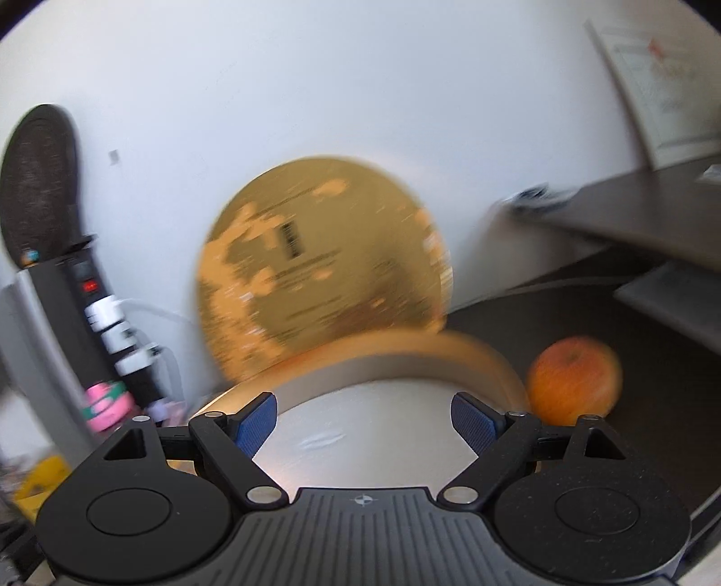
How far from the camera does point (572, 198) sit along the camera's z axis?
415mm

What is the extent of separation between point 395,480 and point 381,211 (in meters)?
0.312

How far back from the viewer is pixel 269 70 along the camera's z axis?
0.411m

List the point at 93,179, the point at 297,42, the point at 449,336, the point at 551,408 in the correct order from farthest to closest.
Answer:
the point at 93,179 → the point at 297,42 → the point at 449,336 → the point at 551,408

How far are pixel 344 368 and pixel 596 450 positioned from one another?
0.347 m

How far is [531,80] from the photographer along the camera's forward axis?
0.410 m

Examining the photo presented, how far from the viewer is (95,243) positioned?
0.491 meters

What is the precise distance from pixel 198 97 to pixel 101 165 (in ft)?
0.791

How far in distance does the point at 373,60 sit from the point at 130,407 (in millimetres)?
607

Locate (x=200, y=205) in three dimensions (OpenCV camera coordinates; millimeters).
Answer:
(-275, -184, 486)

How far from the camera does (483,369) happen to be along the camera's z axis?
0.264 meters

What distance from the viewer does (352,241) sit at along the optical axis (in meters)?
0.419

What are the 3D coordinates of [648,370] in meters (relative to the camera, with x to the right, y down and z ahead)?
(0.277, 0.053, 0.237)

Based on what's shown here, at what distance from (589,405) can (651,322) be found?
19.9cm

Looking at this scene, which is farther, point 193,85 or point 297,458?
point 193,85

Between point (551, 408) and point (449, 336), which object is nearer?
point (551, 408)

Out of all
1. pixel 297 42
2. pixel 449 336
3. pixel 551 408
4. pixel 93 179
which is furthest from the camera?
pixel 93 179

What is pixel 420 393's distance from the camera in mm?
348

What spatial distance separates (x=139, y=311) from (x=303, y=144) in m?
0.437

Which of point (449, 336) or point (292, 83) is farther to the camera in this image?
point (292, 83)

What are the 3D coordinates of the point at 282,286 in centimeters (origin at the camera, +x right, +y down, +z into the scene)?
(-11.0, -4.0, 43.6)

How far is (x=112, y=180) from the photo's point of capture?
1.493ft

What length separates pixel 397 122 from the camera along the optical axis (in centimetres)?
44.8
